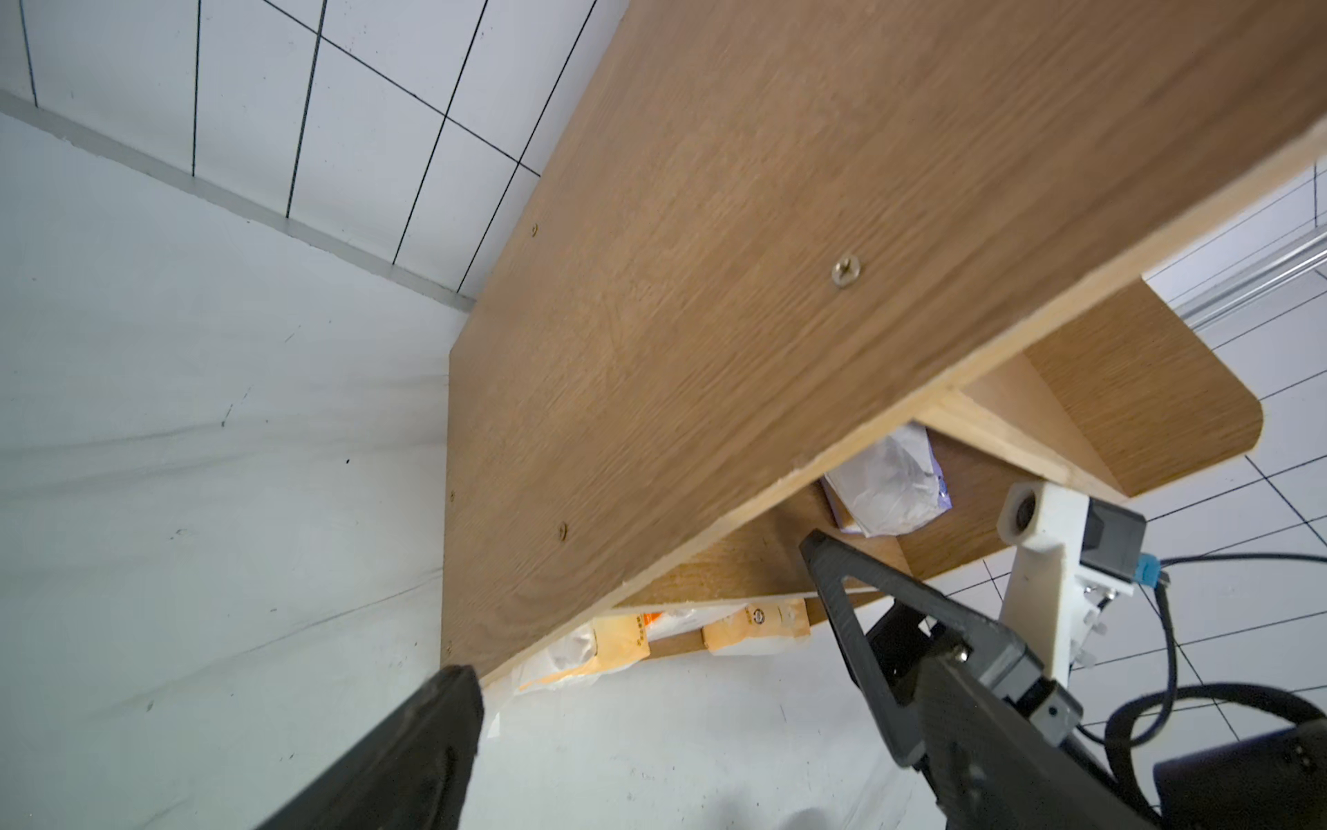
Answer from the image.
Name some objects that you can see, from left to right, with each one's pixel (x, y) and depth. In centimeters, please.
white plastic bag: [574, 651], 27.1 cm
wooden shelf: [769, 243], 14.5 cm
white plastic bag: [896, 486], 30.5 cm

